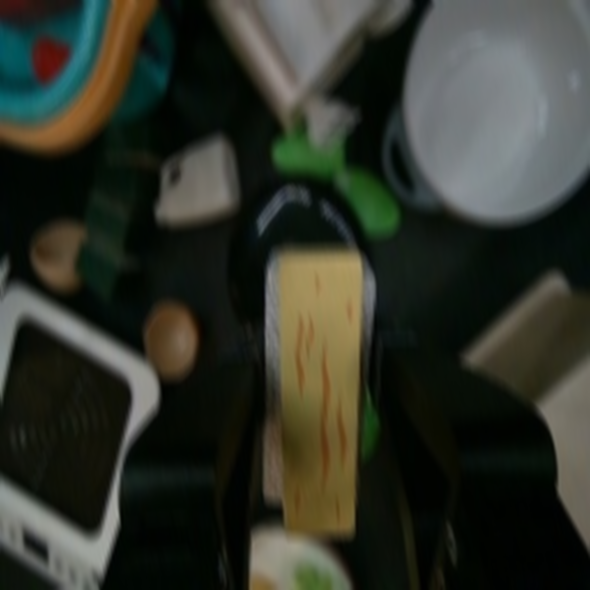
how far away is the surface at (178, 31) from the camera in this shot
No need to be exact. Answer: approximately 0.34 metres
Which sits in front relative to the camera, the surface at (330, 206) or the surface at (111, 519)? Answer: the surface at (330, 206)
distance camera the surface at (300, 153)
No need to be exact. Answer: approximately 0.32 metres
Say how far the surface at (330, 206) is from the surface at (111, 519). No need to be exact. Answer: approximately 0.33 metres
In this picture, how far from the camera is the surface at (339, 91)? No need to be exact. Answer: approximately 0.32 metres
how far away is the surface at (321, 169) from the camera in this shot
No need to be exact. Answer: approximately 0.32 metres
